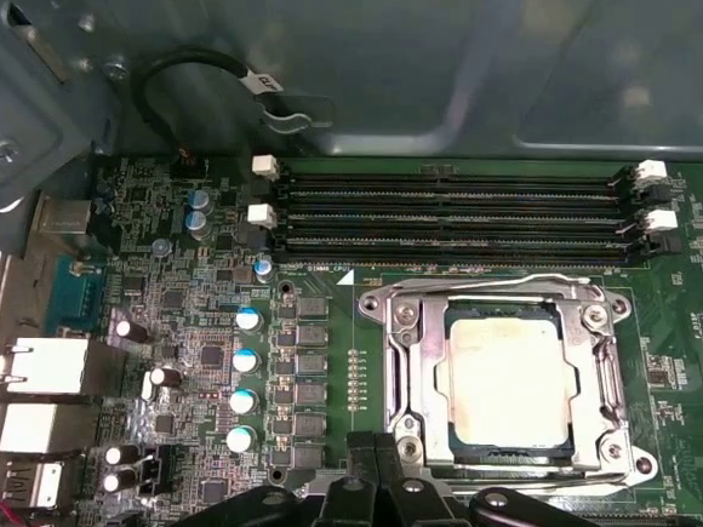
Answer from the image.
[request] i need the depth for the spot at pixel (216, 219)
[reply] 7.5 in.
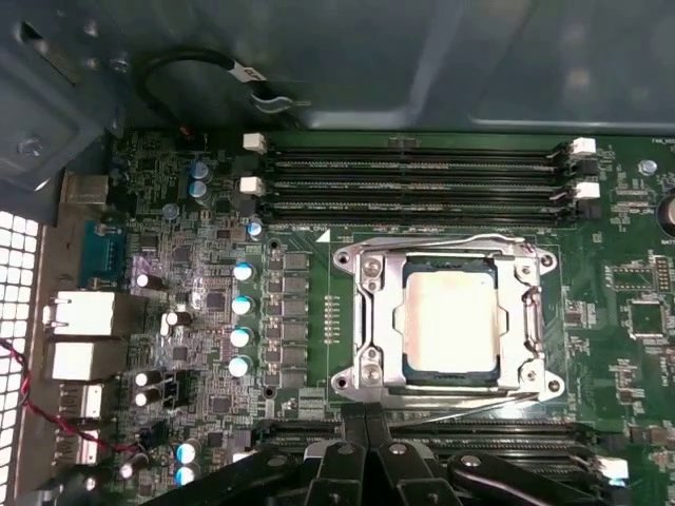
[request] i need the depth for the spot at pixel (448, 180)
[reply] 7.7 in.
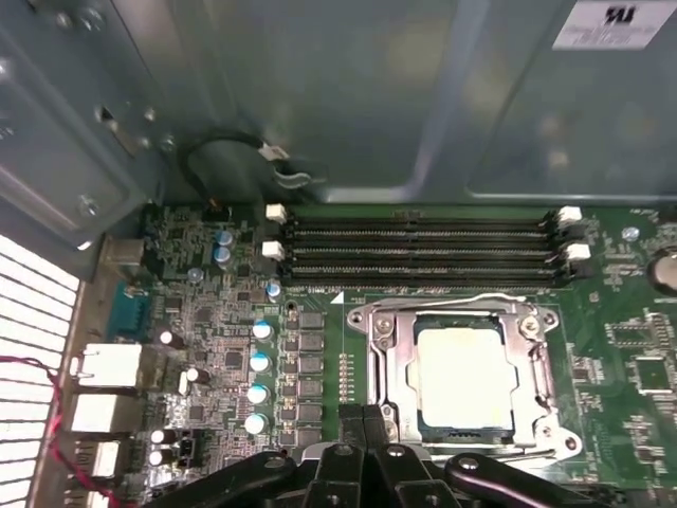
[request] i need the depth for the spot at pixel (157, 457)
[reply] 6.7 in.
